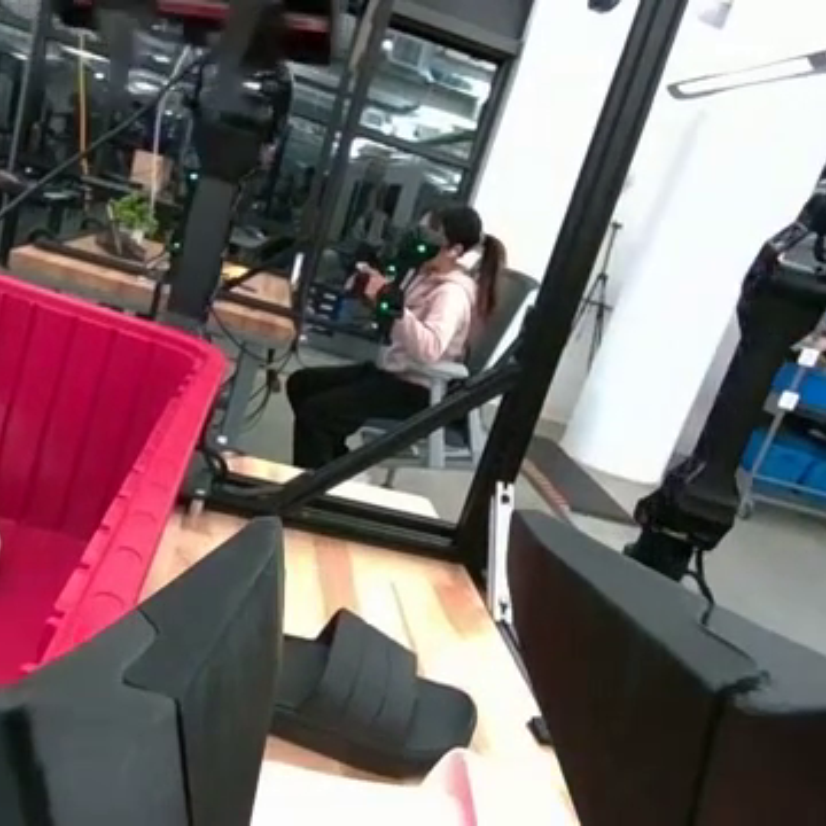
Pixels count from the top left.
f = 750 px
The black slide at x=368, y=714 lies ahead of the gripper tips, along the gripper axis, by 30 centimetres.
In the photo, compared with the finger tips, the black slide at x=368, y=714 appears lower.
